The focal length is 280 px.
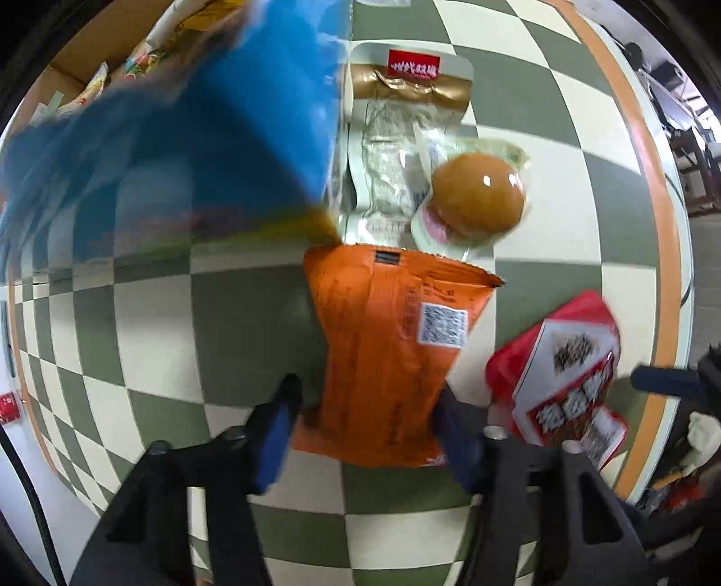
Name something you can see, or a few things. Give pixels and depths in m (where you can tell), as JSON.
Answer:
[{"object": "cardboard box", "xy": [67, 59]}, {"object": "red label", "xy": [414, 65]}, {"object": "red packet", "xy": [563, 374]}, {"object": "checkered table", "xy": [135, 316], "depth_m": 0.123}, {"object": "orange snack packet", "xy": [383, 352], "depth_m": 0.096}]

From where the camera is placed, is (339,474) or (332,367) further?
(339,474)

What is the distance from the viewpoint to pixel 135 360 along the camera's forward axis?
0.125 m

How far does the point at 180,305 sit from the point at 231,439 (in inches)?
3.29

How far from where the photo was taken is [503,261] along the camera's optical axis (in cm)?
11.1

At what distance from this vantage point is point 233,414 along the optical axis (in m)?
0.123

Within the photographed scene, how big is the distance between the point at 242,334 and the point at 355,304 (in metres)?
0.060

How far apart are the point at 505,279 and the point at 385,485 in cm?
11.8

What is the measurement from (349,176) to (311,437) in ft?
0.375

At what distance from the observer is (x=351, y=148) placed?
0.112m

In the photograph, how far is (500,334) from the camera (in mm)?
114

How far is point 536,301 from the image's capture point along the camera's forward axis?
11.1cm

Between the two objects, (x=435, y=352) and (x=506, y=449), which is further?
(x=435, y=352)

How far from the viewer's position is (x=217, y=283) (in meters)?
0.119

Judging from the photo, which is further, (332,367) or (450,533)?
(450,533)

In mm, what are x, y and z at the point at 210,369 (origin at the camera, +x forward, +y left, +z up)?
(122, 77, -32)

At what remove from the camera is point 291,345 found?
119 mm

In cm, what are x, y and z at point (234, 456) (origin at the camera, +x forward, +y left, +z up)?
(6.5, 3.7, -4.3)
